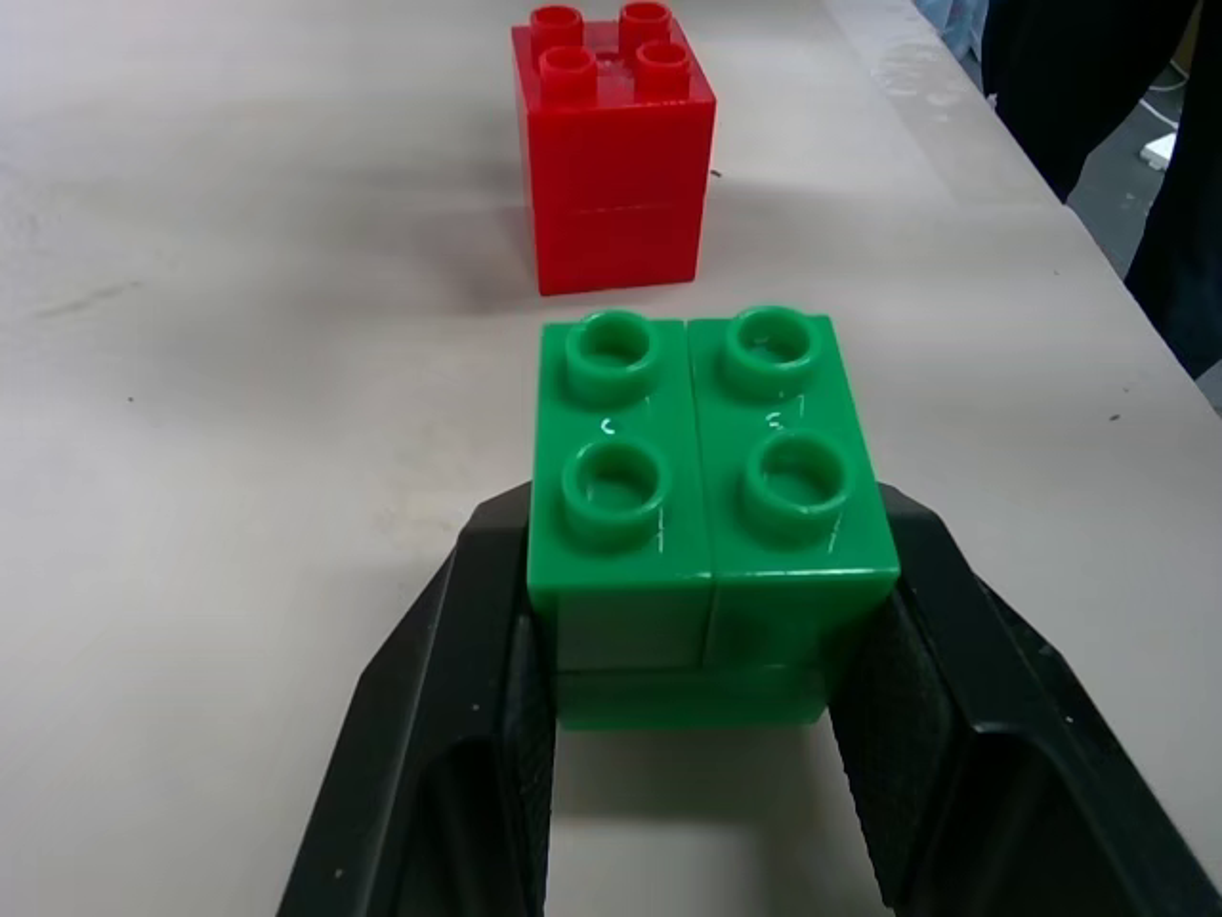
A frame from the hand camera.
1. At a constant speed, which of the red cube seen at (617, 104) or the green cube seen at (617, 554) would the camera reach sooner if heading straight for it?
the green cube
2. If the green cube seen at (617, 554) and the red cube seen at (617, 104) were towed in a line straight toward the camera, would the green cube seen at (617, 554) be in front?
yes
